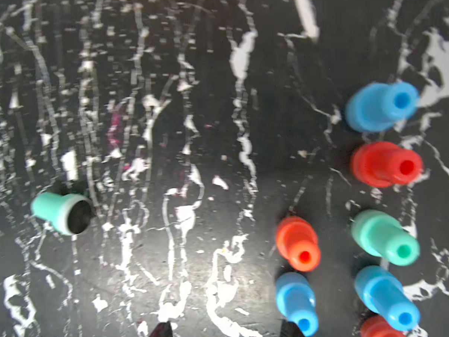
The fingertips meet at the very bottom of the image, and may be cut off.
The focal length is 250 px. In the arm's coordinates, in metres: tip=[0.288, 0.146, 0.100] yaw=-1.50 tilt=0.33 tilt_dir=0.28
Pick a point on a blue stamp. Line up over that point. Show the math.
Blue stamp: at (296, 303)
Going straight down, the gripper lands at: (238, 247)
Gap right in the picture ≈ 0.038 m
Gap up in the picture ≈ -0.022 m
Picture right, in the arm's axes = (cos(yaw), sin(yaw)) = (cos(-1.50), sin(-1.50)) = (0.071, -0.997)
Picture up, in the arm's axes = (-sin(yaw), cos(yaw)) = (0.997, 0.071)
Move = gap right · picture right + gap up · picture up = 0.038 · (0.071, -0.997) + (-0.022) · (0.997, 0.071) = (-0.019, -0.039) m
Goal = tip + move = (0.288, 0.146) + (-0.019, -0.039) = (0.269, 0.107) m
Distance to move = √((-0.019)² + (-0.039)²) = 0.043 m
Lined up to begin with (within 0.02 m)? 0.043 ≥ 0.02, so no
